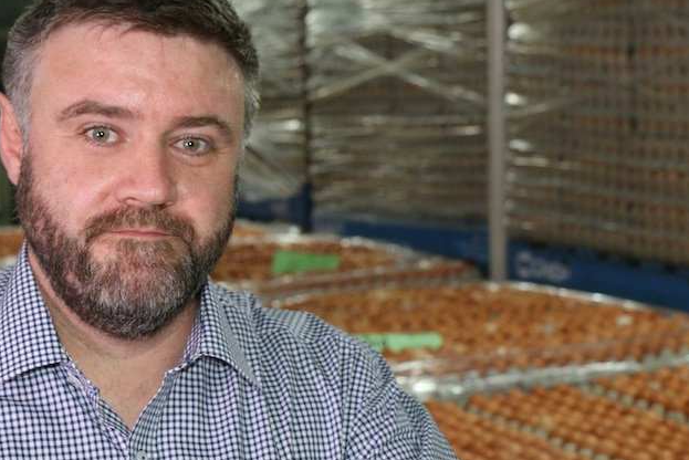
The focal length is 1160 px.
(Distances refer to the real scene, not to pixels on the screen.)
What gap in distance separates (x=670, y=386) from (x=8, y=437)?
2.33 metres

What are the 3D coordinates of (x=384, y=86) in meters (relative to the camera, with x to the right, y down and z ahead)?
(0.19, -0.69, 5.56)

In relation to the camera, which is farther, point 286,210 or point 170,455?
point 286,210

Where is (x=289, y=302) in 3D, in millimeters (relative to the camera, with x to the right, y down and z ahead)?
(-214, 280, 4482)

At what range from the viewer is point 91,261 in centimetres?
153

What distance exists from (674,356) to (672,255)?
0.59 meters

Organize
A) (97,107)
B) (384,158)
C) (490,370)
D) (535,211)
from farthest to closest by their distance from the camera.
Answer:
(384,158), (535,211), (490,370), (97,107)

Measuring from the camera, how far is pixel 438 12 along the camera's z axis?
5133 millimetres

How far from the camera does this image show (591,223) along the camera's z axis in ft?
14.4

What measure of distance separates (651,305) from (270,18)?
2903mm

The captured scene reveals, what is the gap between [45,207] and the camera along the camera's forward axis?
1546 mm

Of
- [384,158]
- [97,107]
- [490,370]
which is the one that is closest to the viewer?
[97,107]

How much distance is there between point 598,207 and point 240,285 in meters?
1.42

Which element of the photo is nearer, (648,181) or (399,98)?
(648,181)

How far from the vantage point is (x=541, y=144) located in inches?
182

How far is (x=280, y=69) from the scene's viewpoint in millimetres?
6213

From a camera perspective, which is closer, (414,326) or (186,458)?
(186,458)

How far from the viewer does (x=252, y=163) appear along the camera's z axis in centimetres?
643

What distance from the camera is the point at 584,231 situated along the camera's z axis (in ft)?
14.7

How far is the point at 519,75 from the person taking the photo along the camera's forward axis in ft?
15.4

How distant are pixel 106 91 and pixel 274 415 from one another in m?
0.53

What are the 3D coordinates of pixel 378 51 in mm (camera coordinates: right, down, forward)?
(163, -853, 5538)

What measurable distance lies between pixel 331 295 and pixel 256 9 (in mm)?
2342
